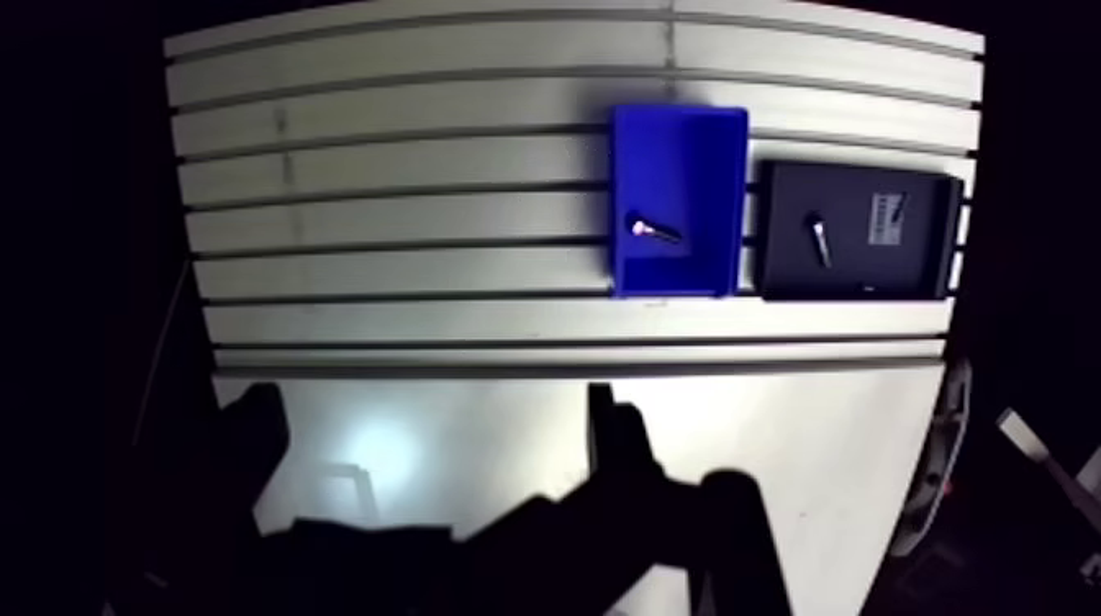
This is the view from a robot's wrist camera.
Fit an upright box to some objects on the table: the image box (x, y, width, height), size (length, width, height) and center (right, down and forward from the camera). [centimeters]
blue plastic tray: [609, 105, 140, 192], [16.3, 10.6, 7.5], [10.0, -8.6, 50.5] cm
black plastic tray: [755, 161, 207, 139], [21.6, 13.1, 2.7], [29.0, -6.8, 53.5] cm

